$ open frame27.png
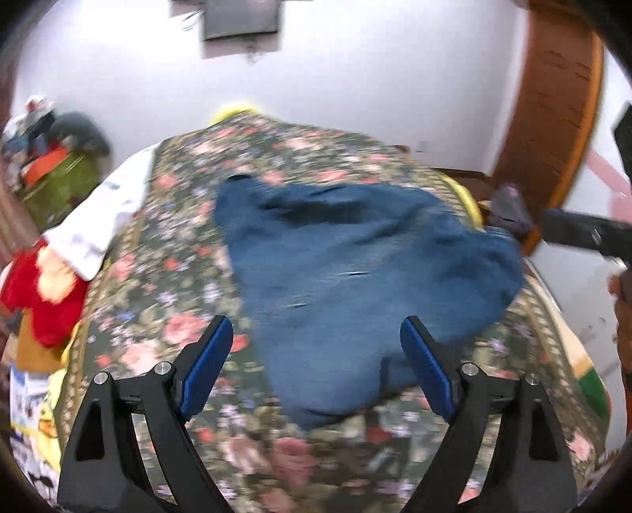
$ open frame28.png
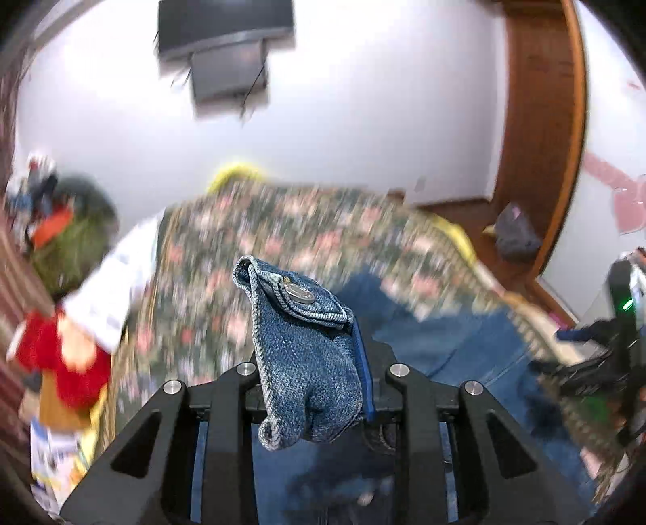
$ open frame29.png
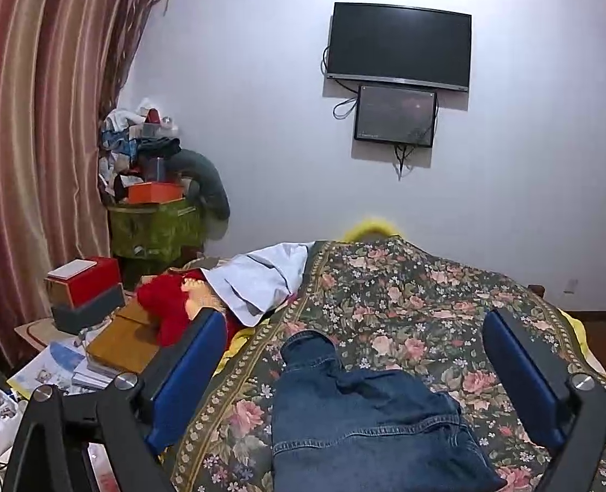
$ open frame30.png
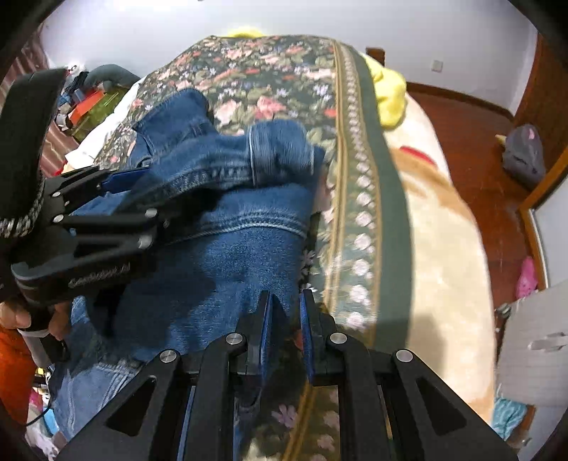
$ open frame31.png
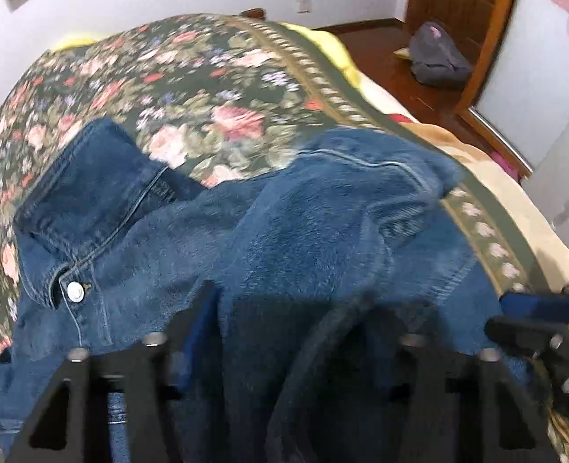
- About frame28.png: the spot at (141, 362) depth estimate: 30.3 centimeters
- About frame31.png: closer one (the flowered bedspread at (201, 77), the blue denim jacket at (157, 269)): the blue denim jacket
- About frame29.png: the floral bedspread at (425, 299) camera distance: 90.4 centimeters
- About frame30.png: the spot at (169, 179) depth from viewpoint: 12.4 centimeters
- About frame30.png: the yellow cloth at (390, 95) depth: 26.8 centimeters
